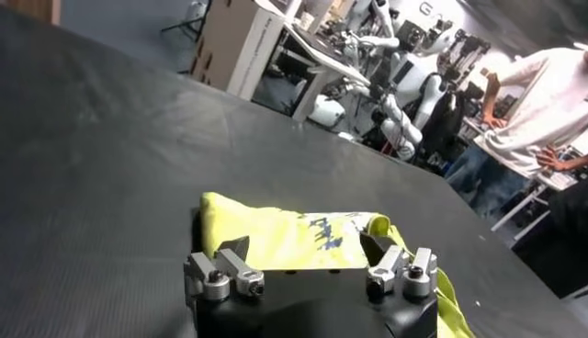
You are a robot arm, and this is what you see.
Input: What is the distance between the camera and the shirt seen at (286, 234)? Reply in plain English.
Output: Estimated at 30.1 centimeters.
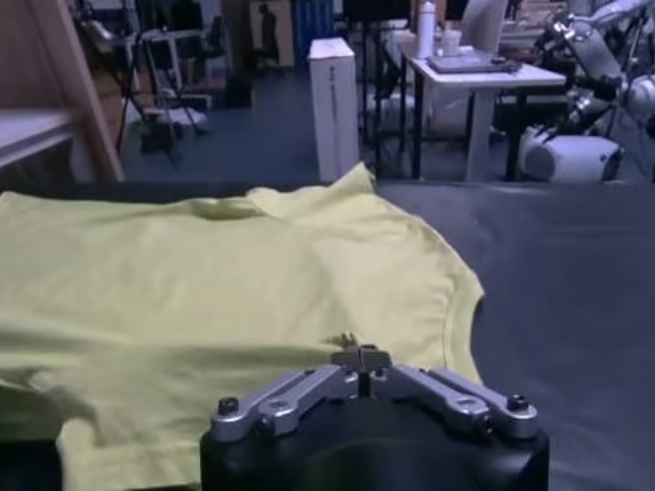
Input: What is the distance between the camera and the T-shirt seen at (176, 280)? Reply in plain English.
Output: Estimated at 39.9 centimeters.
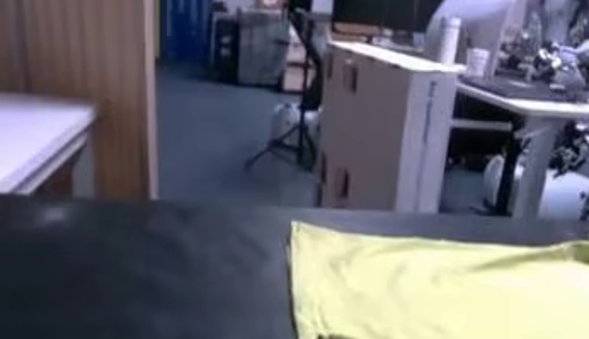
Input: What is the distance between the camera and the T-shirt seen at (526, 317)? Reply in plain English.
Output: Estimated at 42.2 centimeters.
